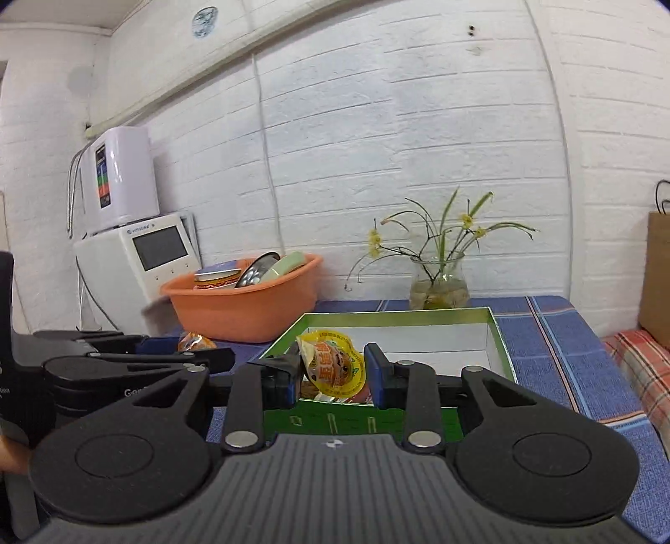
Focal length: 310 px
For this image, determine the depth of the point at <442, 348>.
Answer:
42.3 cm
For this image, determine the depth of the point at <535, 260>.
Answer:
54.3 cm
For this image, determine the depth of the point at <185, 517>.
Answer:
3.3 cm
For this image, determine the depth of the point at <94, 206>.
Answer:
71.5 cm
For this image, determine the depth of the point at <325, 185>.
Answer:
67.4 cm
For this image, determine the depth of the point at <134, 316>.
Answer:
72.0 cm
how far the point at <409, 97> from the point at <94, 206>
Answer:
90.3 cm
